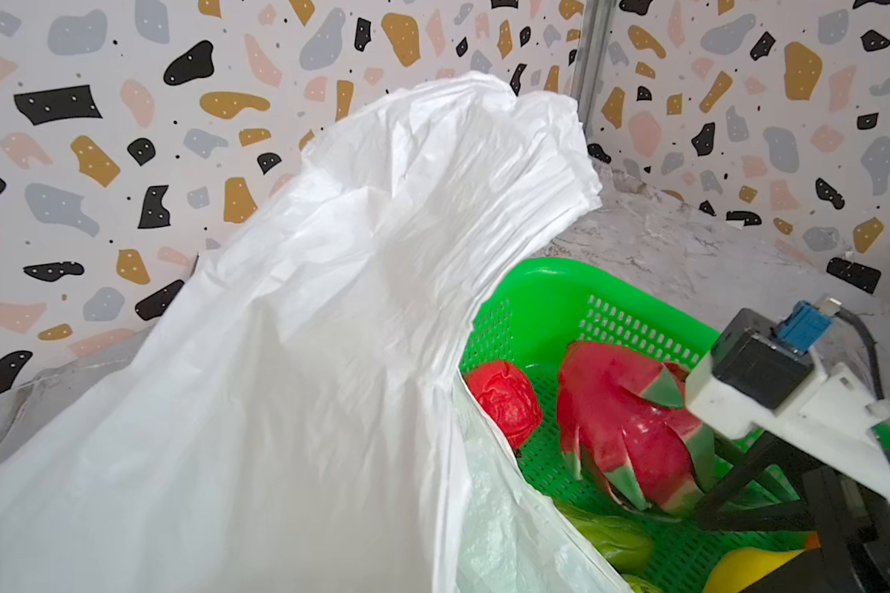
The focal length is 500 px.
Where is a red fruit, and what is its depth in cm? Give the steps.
Position in the image: (500, 386)
Edge pixels: (483, 364), (533, 430)
Size in the image = sqrt((533 - 483)^2 + (430 - 364)^2) = 83 px
Real size ≈ 6.1 cm
Distance = focal length * real size / size in the image = 500 * 6.1 / 83 = 36.7 cm
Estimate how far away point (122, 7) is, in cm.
39.0
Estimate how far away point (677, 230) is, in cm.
64.6
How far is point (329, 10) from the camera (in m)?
0.494
